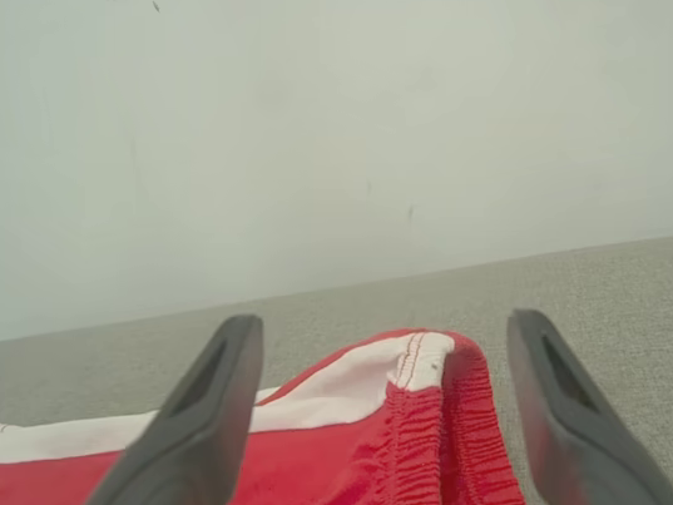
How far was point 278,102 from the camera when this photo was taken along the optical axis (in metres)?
0.63

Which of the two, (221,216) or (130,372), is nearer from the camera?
(130,372)

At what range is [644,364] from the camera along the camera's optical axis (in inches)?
11.17

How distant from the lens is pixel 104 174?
0.72m

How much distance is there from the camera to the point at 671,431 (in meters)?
0.24

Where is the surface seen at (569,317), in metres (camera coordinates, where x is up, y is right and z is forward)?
(-0.038, 0.137, 0.346)

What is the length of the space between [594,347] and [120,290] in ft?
1.99

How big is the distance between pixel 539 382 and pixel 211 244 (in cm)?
64.9

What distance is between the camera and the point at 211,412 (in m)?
0.09

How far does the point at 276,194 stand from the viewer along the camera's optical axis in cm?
67.0

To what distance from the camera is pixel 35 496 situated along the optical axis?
0.31 m

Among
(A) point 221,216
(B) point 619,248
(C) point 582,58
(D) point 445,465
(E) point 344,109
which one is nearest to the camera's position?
(D) point 445,465

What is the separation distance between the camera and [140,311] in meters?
0.78

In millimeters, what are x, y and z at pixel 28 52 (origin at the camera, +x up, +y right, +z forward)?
(205, -315, 693)

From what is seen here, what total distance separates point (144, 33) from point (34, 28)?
0.12m

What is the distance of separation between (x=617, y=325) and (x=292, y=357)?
0.20m

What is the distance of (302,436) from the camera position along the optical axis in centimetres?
25.7

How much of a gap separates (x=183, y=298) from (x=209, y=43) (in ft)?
0.94

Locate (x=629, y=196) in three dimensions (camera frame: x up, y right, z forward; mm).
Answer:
(55, 281, 567)

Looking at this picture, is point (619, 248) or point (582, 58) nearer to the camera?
point (619, 248)

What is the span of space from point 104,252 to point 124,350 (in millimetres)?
293

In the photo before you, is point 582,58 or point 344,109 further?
point 344,109

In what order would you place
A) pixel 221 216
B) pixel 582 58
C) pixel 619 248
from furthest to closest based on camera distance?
1. pixel 221 216
2. pixel 582 58
3. pixel 619 248
